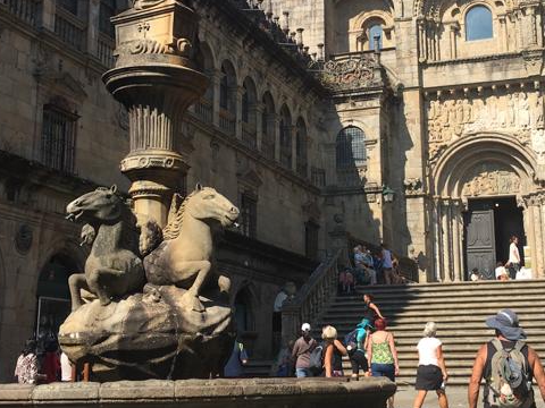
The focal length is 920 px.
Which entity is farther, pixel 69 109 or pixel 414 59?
pixel 414 59

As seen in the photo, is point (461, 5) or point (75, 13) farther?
point (461, 5)

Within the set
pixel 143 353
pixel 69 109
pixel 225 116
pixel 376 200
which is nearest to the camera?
pixel 143 353

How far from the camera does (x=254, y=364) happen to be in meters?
22.9

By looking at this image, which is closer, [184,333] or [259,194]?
[184,333]

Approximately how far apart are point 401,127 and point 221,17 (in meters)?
11.0

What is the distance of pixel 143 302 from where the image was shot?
26.2 feet

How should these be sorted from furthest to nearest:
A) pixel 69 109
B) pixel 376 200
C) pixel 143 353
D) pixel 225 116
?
pixel 376 200 → pixel 225 116 → pixel 69 109 → pixel 143 353

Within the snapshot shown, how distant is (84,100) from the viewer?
22215 millimetres

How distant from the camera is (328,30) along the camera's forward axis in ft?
129

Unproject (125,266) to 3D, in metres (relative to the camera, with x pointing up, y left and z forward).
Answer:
(-0.54, 1.27, 8.08)

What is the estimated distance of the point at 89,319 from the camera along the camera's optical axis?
7940mm

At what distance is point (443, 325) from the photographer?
74.3 ft

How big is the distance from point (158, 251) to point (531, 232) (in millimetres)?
29281

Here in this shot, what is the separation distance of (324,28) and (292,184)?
788 cm

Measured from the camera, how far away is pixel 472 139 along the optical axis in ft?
120

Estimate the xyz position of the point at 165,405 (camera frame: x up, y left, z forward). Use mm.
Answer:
(-1327, 705, 6209)

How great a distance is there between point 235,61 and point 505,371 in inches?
975

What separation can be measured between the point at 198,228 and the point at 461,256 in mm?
29946

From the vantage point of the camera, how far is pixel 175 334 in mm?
7798

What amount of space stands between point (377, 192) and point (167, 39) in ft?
89.2

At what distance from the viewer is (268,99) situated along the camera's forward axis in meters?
33.7

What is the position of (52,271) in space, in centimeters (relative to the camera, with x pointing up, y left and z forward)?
(-147, 481, 2058)
